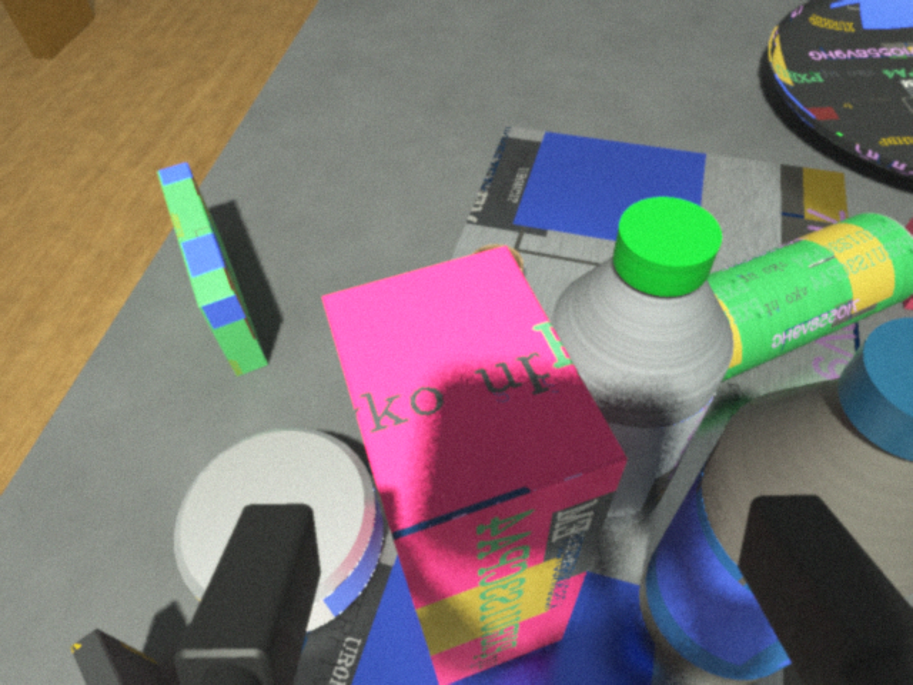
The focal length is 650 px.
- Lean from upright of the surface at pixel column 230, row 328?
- Approx. 0 degrees.
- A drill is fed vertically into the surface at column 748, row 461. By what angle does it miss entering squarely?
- Approx. 63 degrees.
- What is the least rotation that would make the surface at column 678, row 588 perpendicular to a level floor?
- Approx. 0 degrees.
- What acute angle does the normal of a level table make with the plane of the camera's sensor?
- Approx. 53 degrees.
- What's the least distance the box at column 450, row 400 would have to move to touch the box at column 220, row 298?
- Approx. 123 millimeters.
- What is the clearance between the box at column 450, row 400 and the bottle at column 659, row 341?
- Approx. 19 millimeters.
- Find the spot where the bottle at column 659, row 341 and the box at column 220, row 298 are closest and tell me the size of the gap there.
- Approx. 157 millimeters.
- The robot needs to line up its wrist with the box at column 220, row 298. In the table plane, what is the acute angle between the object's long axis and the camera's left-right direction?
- Approx. 64 degrees.
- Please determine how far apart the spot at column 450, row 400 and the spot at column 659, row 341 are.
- Approx. 86 millimeters.
